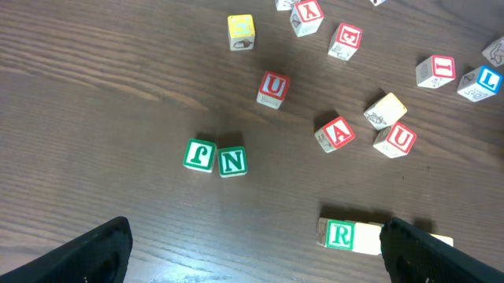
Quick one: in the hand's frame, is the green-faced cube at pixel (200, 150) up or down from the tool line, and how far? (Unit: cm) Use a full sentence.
For the arm to point straight at the green-faced cube at pixel (200, 150), its up/down shift in the tool frame is 6 cm down.
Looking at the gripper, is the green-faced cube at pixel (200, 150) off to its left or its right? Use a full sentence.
For alignment with the green-faced cube at pixel (200, 150), the direction of travel is left.
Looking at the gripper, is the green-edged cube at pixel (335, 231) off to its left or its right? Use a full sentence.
For alignment with the green-edged cube at pixel (335, 231), the direction of travel is right.
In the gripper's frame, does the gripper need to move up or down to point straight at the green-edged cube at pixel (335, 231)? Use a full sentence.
To aim directly at the green-edged cube at pixel (335, 231), the end effector must shift, in its own frame, down.
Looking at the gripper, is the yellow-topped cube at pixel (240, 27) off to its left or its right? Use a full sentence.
For alignment with the yellow-topped cube at pixel (240, 27), the direction of travel is left.
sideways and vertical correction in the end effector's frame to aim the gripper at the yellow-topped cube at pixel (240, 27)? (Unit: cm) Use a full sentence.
The alignment correction needed for the yellow-topped cube at pixel (240, 27) in the gripper's own frame is 2 cm to the left and 6 cm up.
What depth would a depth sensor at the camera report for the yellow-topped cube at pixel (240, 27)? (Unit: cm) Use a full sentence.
The yellow-topped cube at pixel (240, 27) is at a depth of 31 cm.
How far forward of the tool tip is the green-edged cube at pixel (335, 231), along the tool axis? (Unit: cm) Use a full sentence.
For the fingertips to be even with the green-edged cube at pixel (335, 231), the arm must advance 13 cm.
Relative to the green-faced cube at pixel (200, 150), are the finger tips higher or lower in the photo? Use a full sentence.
In the photo, the finger tips appear lower than the green-faced cube at pixel (200, 150).
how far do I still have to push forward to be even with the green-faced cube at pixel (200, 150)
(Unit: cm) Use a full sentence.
The approach-axis offset between the TCP and the green-faced cube at pixel (200, 150) is 17 cm.
